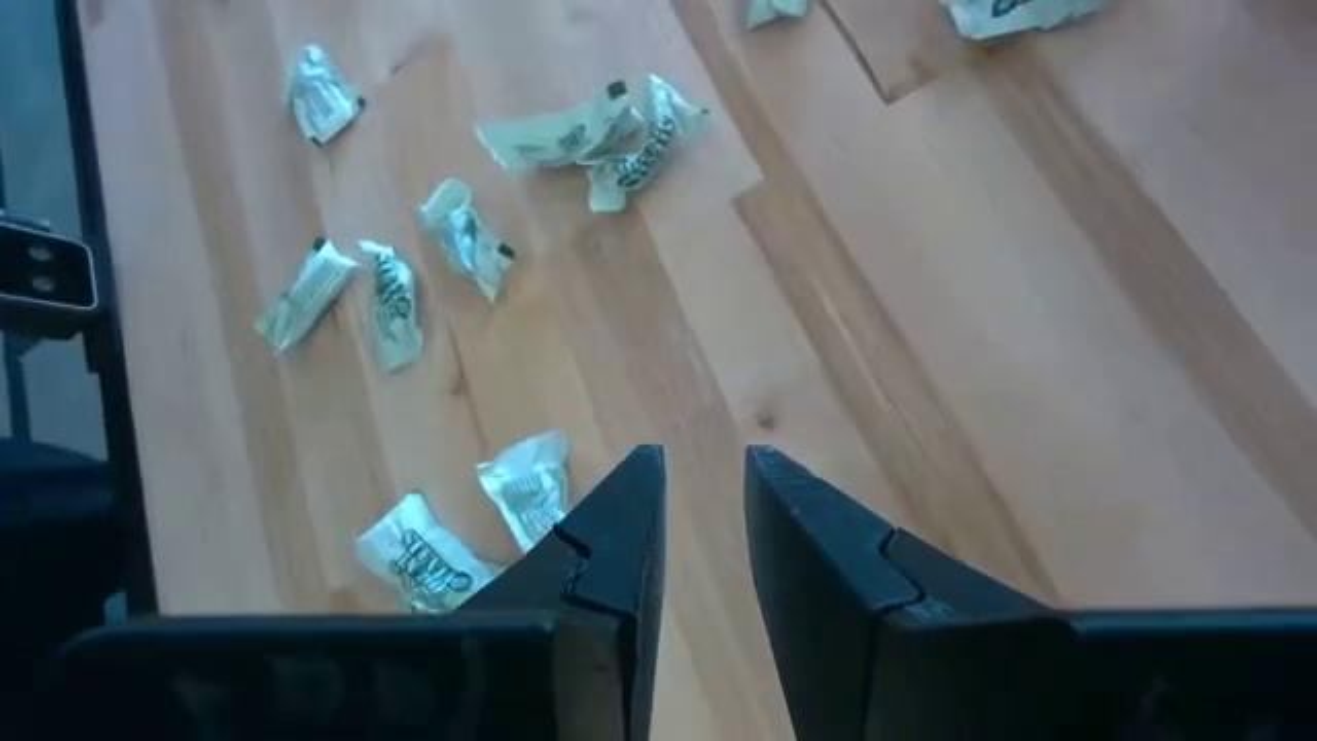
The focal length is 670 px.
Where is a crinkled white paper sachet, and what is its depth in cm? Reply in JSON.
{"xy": [414, 554], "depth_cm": 23.7}
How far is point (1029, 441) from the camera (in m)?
0.180
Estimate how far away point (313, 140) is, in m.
0.303
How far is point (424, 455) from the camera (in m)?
0.255
